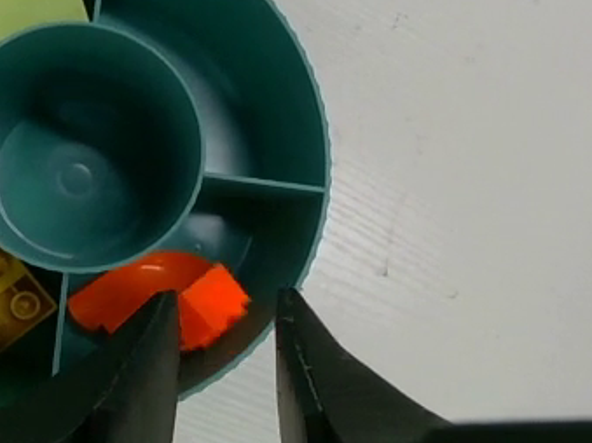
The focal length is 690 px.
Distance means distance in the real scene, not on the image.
distance from the point at (128, 391) to the point at (110, 79) is roughly 13 cm
distance from the point at (27, 147) to the point at (369, 75) is roughly 16 cm
distance from the point at (199, 133) to the point at (91, 30) is roughly 4 cm
The point at (110, 79) lies at roughly 21 cm from the camera.
In this photo, of the point at (27, 147) and the point at (369, 75), the one closer to the camera is the point at (27, 147).
The z-distance from the camera to the point at (128, 391) is 10 cm.
In camera coordinates, the point at (199, 133) has a depth of 17 cm.
Along the camera's viewing axis, the point at (77, 203) is 25 cm out.
